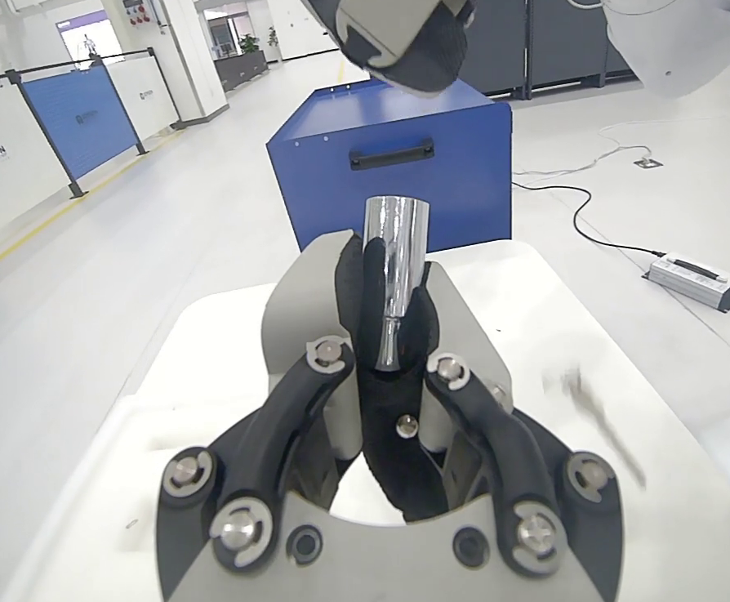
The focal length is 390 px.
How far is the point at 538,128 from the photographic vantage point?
302.5 cm

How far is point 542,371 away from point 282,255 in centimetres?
180.5

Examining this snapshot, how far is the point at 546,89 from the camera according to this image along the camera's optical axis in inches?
150.61

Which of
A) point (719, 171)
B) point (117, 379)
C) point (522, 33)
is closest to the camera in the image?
point (117, 379)

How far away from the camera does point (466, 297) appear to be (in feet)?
1.822

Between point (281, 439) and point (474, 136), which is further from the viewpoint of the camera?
point (474, 136)

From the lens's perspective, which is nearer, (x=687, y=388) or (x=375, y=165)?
(x=375, y=165)

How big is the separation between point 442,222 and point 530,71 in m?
3.745

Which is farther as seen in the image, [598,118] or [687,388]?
[598,118]

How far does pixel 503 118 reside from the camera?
1.941 ft

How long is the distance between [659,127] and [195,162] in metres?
4.248

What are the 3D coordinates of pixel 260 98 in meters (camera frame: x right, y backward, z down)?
(-1.707, -6.166, -3.271)

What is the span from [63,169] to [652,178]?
487.5 centimetres

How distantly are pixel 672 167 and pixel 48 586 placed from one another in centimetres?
291.3

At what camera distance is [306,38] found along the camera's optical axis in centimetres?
704.0

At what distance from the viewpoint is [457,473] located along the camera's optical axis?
84 millimetres

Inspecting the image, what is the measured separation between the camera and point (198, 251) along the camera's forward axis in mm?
2321

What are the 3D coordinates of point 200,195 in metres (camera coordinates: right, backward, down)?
(-1.329, -3.171, -0.850)

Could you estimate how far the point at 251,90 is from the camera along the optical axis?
672.6cm

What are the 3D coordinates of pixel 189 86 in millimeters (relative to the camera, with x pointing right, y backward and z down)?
(-2517, -5427, -3040)

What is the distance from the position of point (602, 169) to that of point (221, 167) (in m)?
3.256

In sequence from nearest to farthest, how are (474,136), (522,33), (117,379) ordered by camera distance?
1. (474,136)
2. (117,379)
3. (522,33)

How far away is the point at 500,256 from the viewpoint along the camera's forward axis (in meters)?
0.620
